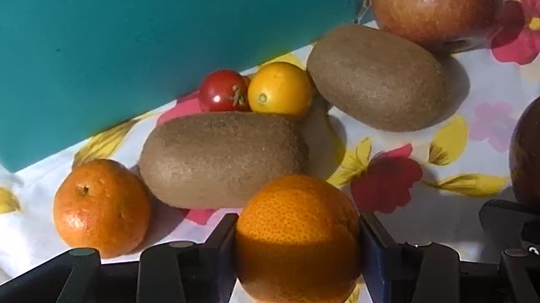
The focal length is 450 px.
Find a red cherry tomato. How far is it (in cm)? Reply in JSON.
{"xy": [225, 90], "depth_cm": 21.3}
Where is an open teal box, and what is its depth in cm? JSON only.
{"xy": [151, 8], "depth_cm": 19.2}
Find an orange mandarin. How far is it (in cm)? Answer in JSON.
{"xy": [297, 242], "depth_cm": 11.5}
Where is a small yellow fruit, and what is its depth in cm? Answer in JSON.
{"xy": [281, 89], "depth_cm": 20.6}
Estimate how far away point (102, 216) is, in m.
0.17
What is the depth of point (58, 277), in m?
0.08
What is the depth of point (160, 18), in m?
0.20
